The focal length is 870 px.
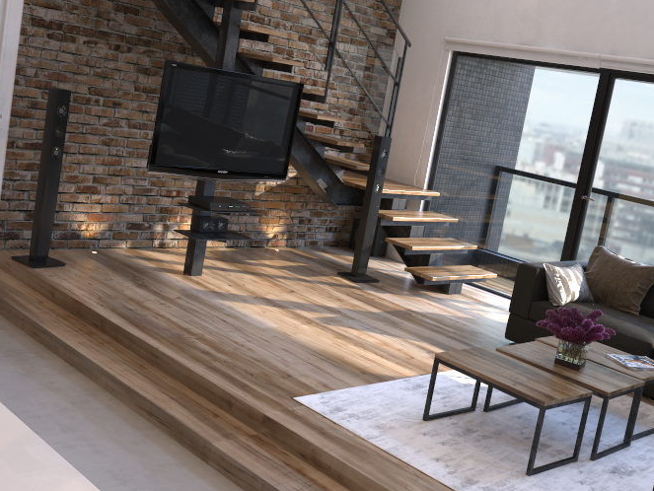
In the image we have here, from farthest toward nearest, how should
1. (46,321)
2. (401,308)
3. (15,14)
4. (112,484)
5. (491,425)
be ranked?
(401,308), (15,14), (46,321), (491,425), (112,484)

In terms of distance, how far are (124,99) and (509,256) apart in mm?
3462

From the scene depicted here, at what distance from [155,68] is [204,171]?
1.13 meters

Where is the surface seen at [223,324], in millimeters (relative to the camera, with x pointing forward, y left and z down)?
(5395, 631, 484)

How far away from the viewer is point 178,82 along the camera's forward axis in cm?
578

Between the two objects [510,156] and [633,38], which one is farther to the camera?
[510,156]

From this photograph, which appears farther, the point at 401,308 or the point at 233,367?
the point at 401,308

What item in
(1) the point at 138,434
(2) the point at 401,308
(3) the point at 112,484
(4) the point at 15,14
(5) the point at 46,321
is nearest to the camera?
(3) the point at 112,484

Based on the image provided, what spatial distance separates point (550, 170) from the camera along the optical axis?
7247 millimetres

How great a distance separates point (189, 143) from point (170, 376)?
191 cm

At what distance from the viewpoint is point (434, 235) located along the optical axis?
816 centimetres

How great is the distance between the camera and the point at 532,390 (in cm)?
396

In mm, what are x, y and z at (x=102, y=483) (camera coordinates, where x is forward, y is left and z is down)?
(3644, 917, 971)

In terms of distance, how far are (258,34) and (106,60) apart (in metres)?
1.14

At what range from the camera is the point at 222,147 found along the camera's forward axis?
6172mm

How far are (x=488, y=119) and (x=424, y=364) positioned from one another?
315 centimetres

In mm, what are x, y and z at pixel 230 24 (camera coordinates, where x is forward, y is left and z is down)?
(6121, 678, -1556)

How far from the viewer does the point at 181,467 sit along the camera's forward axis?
3.90 meters

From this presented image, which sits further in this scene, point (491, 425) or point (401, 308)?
point (401, 308)

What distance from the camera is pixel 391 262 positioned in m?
8.25

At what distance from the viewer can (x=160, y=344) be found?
4.84 m

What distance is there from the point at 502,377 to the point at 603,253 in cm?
248

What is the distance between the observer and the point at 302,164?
727cm
